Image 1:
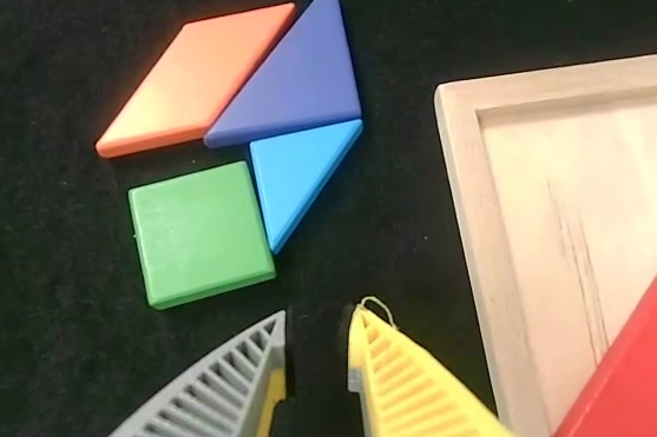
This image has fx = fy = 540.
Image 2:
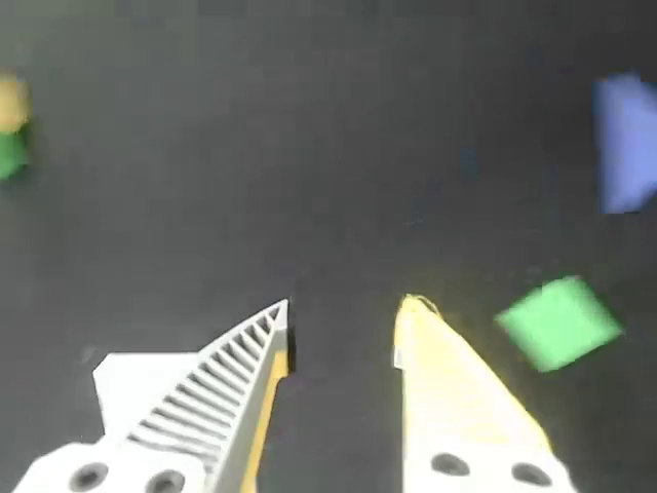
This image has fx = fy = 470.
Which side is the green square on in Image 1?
left
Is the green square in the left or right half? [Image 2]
right
